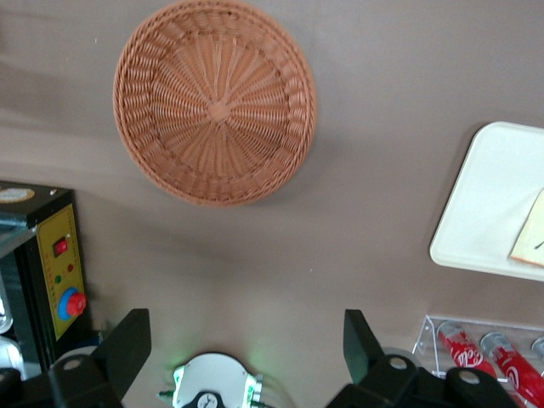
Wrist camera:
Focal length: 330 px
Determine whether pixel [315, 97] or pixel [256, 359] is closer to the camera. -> pixel [315, 97]
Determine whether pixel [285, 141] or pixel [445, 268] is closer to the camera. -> pixel [285, 141]
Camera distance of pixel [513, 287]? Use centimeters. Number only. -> 63.8
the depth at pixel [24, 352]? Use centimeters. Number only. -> 57.7
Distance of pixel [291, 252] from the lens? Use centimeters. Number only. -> 62.5
